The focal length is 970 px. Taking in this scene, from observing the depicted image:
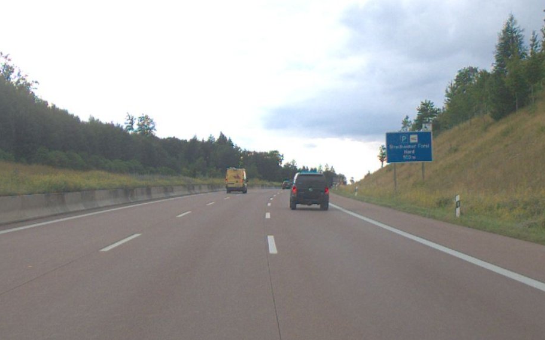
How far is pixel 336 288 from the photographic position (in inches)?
534

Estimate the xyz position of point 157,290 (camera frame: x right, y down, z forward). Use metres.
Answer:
(-1.54, 1.54, 12.92)

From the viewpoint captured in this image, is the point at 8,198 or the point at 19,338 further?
the point at 8,198

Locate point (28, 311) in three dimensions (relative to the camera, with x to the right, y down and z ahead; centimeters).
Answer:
(-273, 150, 1077)

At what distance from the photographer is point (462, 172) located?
70.1 metres

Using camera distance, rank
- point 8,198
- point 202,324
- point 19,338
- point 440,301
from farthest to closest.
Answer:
point 8,198 > point 440,301 > point 202,324 > point 19,338

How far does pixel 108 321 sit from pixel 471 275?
7403 millimetres

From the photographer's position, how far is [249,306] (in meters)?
11.4

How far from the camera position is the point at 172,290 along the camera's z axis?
12966mm

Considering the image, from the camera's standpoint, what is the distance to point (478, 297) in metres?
12.6

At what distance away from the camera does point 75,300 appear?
11738mm

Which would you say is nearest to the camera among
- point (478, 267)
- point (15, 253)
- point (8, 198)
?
point (478, 267)

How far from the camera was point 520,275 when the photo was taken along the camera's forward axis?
1559cm

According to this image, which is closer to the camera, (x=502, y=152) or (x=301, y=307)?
(x=301, y=307)

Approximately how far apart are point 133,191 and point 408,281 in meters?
45.3

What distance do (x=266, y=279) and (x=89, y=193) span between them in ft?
103

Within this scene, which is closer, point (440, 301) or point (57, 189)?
point (440, 301)

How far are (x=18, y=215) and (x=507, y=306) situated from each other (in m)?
22.6

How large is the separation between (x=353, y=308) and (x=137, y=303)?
2572 mm

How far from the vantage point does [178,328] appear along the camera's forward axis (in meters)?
9.64

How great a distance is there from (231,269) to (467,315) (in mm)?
5643

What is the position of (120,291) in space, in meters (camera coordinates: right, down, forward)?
(-2.00, 1.53, 12.71)

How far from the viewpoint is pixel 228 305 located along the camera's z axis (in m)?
11.4
